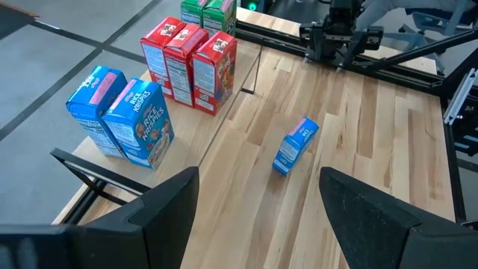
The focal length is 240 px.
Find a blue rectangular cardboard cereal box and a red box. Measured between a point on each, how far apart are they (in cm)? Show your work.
Blue rectangular cardboard cereal box: pixel (90, 101), depth ~ 29.2 cm
Red box: pixel (191, 37), depth ~ 37.3 cm
Offset across the image ~ 15.3 cm
Depth offset = 37.3 - 29.2 = 8.1 cm
Distance = sqrt(offset across the image**2 + depth offset**2) = sqrt(15.3**2 + 8.1**2) = 17.3 cm
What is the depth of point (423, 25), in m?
1.940
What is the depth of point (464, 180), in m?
1.573
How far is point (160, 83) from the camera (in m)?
0.435
